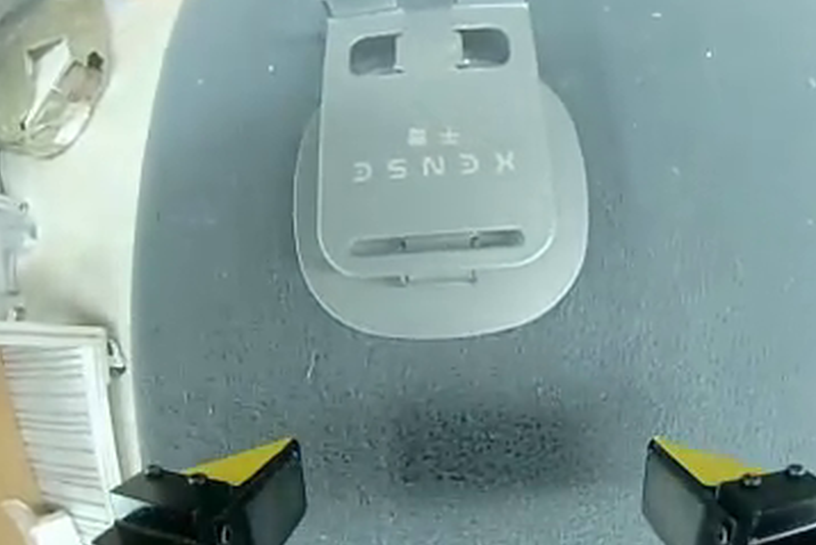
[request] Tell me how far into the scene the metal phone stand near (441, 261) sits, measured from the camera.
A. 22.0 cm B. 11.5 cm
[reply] B
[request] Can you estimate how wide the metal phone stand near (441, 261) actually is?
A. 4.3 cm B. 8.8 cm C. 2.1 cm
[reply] B
